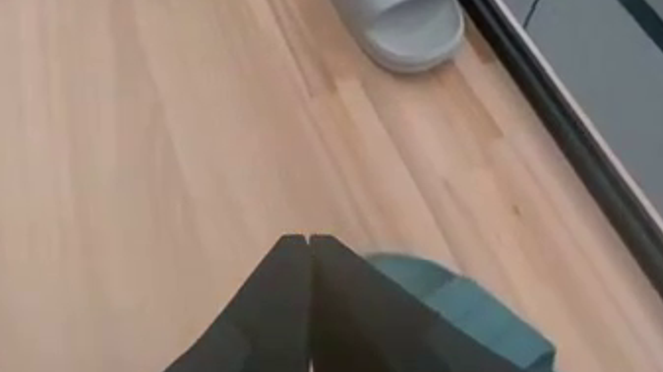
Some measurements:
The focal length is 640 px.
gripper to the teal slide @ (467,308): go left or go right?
right
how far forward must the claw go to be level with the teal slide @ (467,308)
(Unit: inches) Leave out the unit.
10.2
